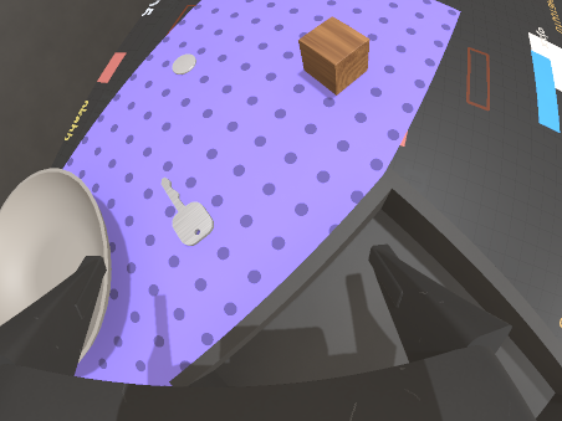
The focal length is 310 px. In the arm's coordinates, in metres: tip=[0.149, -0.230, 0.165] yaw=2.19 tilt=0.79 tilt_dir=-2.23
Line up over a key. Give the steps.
Key: pixel (188, 217)
Going straight down, the gripper lands at: (271, 273)
Offset right in the picture: about -0.053 m
Offset up in the picture: about 0.041 m
Picture right, in the arm's axes = (cos(yaw), sin(yaw)) = (cos(2.19), sin(2.19)) = (-0.580, 0.814)
Picture up, in the arm's axes = (-sin(yaw), cos(yaw)) = (-0.814, -0.580)
Move = offset right * picture right + offset up * picture up = -0.053 * (-0.580, 0.814) + 0.041 * (-0.814, -0.580) = (-0.003, -0.067) m
Goal = tip + move = (0.149, -0.230) + (-0.003, -0.067) = (0.146, -0.297) m
Length of the move = sqrt((-0.003)^2 + (-0.067)^2) = 0.067 m
Lined up to begin with (within 0.02 m)? 0.067 >= 0.02, so no
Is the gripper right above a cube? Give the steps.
Cube: pixel (335, 54)
Going straight down, the gripper lands at: (271, 273)
Offset right in the picture: about 0.058 m
Offset up in the picture: about 0.127 m
Picture right, in the arm's axes = (cos(yaw), sin(yaw)) = (cos(2.19), sin(2.19)) = (-0.580, 0.814)
Picture up, in the arm's axes = (-sin(yaw), cos(yaw)) = (-0.814, -0.580)
Move = offset right * picture right + offset up * picture up = 0.058 * (-0.580, 0.814) + 0.127 * (-0.814, -0.580) = (-0.137, -0.026) m
Goal = tip + move = (0.149, -0.230) + (-0.137, -0.026) = (0.012, -0.256) m
Length of the move = sqrt((-0.137)^2 + (-0.026)^2) = 0.139 m
Lined up (within 0.02 m)? 0.139 >= 0.02, so no
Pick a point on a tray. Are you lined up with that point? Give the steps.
Tray: pixel (361, 322)
Going straight down, the gripper lands at: (271, 273)
Offset right in the picture: about 0.051 m
Offset up in the picture: about -0.034 m
Picture right, in the arm's axes = (cos(yaw), sin(yaw)) = (cos(2.19), sin(2.19)) = (-0.580, 0.814)
Picture up, in the arm's axes = (-sin(yaw), cos(yaw)) = (-0.814, -0.580)
Move = offset right * picture right + offset up * picture up = 0.051 * (-0.580, 0.814) + (-0.034) * (-0.814, -0.580) = (-0.002, 0.061) m
Goal = tip + move = (0.149, -0.230) + (-0.002, 0.061) = (0.147, -0.169) m
Length of the move = sqrt((-0.002)^2 + 0.061^2) = 0.061 m
Lined up (within 0.02 m)? 0.061 >= 0.02, so no
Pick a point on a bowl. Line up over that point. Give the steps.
Bowl: pixel (44, 246)
Going straight down, the gripper lands at: (271, 273)
Offset right in the picture: about -0.202 m
Offset up in the picture: about 0.027 m
Picture right, in the arm's axes = (cos(yaw), sin(yaw)) = (cos(2.19), sin(2.19)) = (-0.580, 0.814)
Picture up, in the arm's axes = (-sin(yaw), cos(yaw)) = (-0.814, -0.580)
Move = offset right * picture right + offset up * picture up = -0.202 * (-0.580, 0.814) + 0.027 * (-0.814, -0.580) = (0.095, -0.180) m
Goal = tip + move = (0.149, -0.230) + (0.095, -0.180) = (0.244, -0.410) m
Length of the move = sqrt(0.095^2 + (-0.180)^2) = 0.204 m
Lined up to begin with (within 0.02 m)? 0.204 >= 0.02, so no
